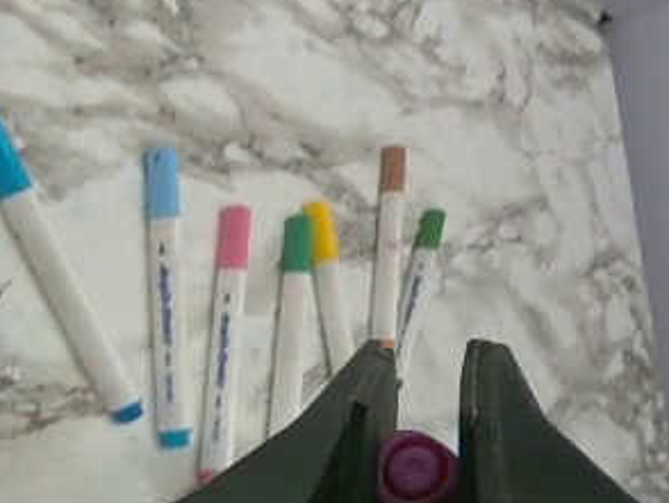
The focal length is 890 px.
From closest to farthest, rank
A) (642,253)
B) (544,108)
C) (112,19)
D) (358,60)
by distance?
(112,19) → (358,60) → (544,108) → (642,253)

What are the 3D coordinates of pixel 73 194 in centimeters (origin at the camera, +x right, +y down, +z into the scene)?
(-9.8, -2.2, 36.0)

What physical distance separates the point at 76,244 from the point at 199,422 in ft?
0.288

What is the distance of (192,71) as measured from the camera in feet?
1.374

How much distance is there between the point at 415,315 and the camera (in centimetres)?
48.7

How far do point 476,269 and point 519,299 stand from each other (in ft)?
0.171

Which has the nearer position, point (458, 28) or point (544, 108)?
point (458, 28)

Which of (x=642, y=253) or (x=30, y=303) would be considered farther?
(x=642, y=253)

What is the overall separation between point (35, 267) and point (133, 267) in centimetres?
4.3

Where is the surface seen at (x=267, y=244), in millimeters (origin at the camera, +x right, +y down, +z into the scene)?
(-30, -3, 432)

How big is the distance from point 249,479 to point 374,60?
18.08 inches

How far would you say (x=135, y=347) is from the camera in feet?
1.199

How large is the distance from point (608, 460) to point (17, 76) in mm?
492

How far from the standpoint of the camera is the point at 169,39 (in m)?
0.412

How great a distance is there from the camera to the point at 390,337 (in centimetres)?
46.5

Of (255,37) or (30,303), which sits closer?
(30,303)

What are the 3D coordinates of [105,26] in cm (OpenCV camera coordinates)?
(-9.3, -9.4, 38.8)

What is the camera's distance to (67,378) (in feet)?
1.120

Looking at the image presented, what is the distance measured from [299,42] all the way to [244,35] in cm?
3.9

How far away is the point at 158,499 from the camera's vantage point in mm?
359

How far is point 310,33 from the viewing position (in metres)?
0.489

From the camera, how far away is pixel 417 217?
52.8 centimetres

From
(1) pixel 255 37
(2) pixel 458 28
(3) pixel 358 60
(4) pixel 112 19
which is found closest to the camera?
(4) pixel 112 19
